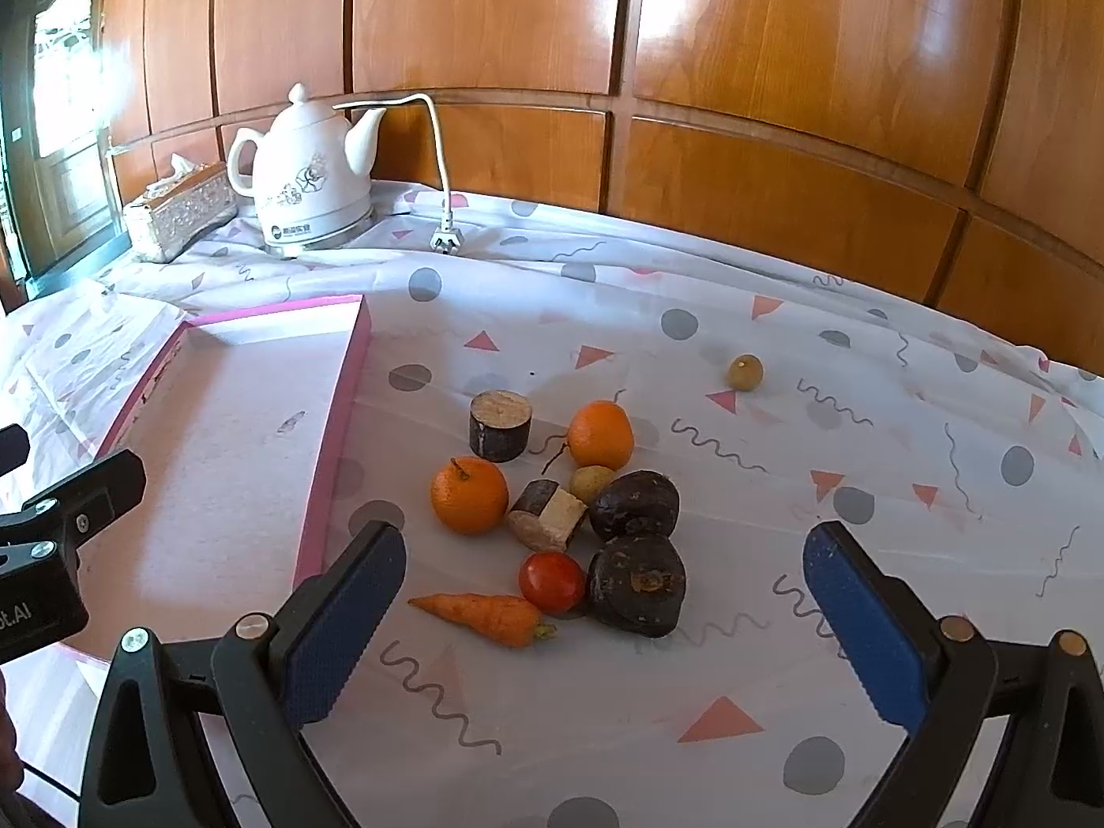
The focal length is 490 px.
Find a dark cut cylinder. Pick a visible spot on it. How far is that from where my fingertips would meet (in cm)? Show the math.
Where the fingertips would meet: at (607, 513), depth ≈ 12.9 cm
Dark cut cylinder: at (497, 414), depth ≈ 27.2 cm
Ahead = object depth - fingertip depth = 27.2 - 12.9 = 14.3 cm
Right of the fingertips ≈ -6.2 cm
Down from the fingertips ≈ -1.6 cm
Distance = √(ahead² + right² + down²) = √(14.3² + (-6.2)² + (-1.6)²) = 15.7 cm
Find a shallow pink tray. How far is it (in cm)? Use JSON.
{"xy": [238, 418], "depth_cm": 26.8}
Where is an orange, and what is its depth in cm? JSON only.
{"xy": [471, 489], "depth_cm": 22.3}
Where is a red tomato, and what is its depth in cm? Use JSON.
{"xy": [554, 581], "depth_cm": 20.1}
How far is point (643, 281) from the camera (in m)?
0.411
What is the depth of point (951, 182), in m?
0.381
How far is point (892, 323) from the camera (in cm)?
44.8
